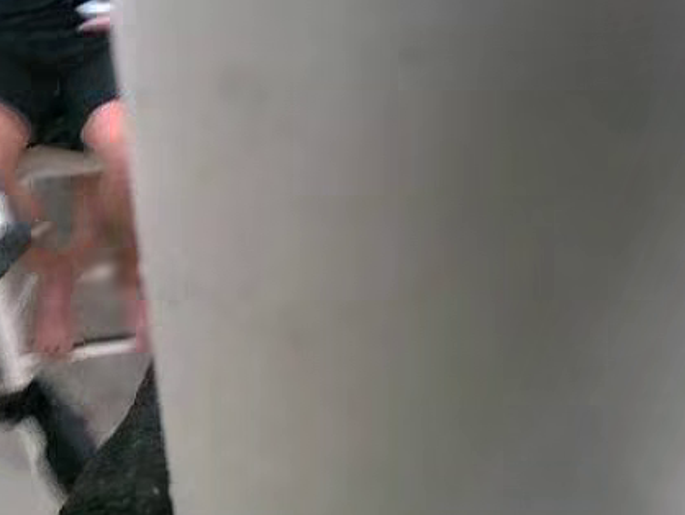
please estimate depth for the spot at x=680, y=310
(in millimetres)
57 millimetres.
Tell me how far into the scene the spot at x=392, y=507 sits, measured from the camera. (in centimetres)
6.0 centimetres.
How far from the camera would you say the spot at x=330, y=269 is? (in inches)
2.1 inches.
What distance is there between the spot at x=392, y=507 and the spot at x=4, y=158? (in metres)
1.008 metres.
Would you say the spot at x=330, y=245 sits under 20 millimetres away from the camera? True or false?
False.
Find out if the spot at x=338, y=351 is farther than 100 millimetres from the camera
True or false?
False.
